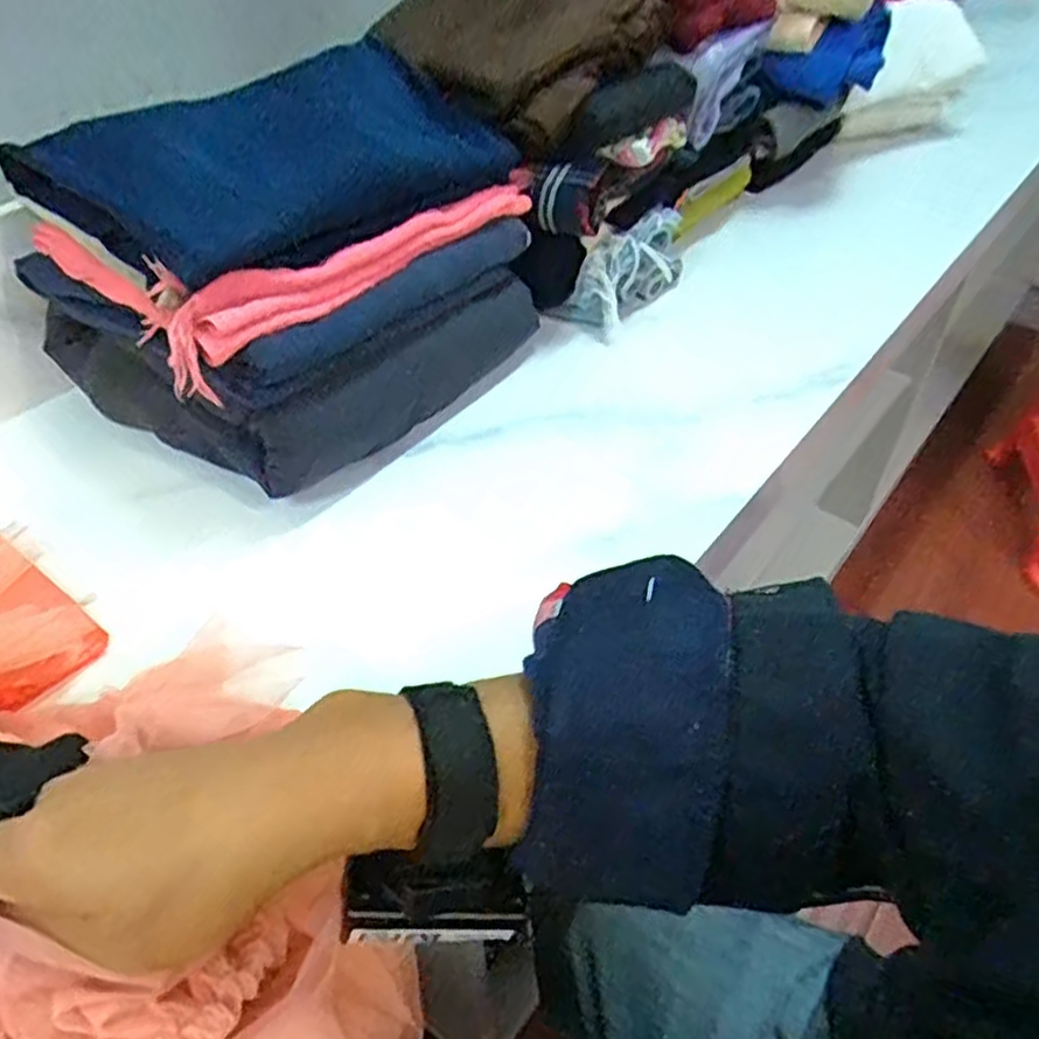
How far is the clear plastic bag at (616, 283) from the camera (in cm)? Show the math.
Endpoints: (550, 316), (678, 212)
Physical size ≈ 14.4 cm
Size in pixels = sqrt((678 - 550)^2 + (316 - 212)^2) = 165 px
Focal length ≈ 820 px
Distance from the camera = focal length * physical size / size in pixels = 820 * 14.4 / 165 = 71.6 cm
